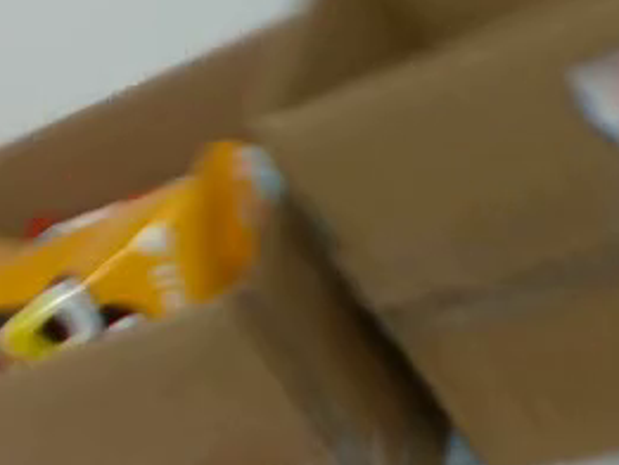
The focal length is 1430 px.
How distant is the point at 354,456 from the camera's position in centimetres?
52.3

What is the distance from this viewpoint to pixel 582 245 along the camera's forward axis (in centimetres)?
48.1

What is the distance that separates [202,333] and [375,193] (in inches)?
2.97

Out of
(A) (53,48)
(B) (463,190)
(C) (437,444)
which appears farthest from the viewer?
(A) (53,48)

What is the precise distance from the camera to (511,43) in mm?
441

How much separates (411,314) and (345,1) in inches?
5.32

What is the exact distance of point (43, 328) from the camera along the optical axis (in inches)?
20.87

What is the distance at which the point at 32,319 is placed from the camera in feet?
1.740

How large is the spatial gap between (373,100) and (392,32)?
0.478 ft

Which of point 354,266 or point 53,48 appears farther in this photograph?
point 53,48

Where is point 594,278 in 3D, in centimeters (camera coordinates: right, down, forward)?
(9.6, 1.6, 49.0)

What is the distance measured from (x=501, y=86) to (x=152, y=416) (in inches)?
6.73

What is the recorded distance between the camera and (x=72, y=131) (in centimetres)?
69.9

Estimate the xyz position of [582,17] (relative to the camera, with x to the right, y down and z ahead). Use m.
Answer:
(0.079, -0.062, 0.425)

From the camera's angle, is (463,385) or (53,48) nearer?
(463,385)

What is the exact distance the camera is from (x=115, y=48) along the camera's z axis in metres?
0.683

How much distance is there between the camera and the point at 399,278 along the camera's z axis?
51.0 cm

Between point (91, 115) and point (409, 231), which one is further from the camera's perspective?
point (91, 115)

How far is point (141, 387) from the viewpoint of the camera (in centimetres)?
50.3

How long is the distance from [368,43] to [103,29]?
0.514 ft

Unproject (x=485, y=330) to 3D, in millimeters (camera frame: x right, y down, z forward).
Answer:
(63, 36, 520)

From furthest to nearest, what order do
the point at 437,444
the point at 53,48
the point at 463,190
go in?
the point at 53,48, the point at 437,444, the point at 463,190

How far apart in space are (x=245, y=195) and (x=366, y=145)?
6.7 cm
